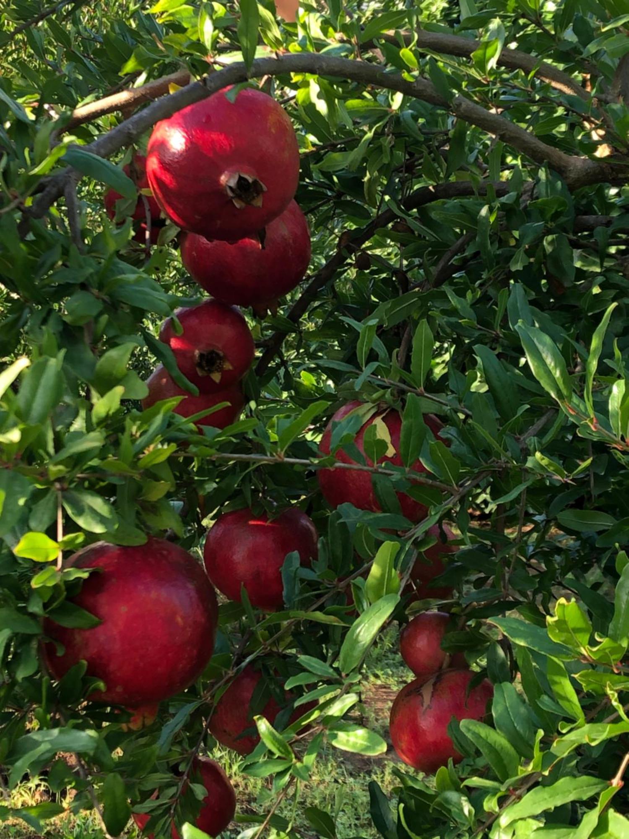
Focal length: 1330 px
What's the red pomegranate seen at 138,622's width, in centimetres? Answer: Best guess: 9.4 centimetres.
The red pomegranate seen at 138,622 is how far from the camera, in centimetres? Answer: Roughly 71.2 centimetres.
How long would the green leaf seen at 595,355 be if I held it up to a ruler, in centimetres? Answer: around 5.9 centimetres
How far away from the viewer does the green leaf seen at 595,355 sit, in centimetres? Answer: Somewhere near 69.4 centimetres.
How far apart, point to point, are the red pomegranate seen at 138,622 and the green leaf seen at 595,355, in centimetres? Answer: roughly 28.1 centimetres
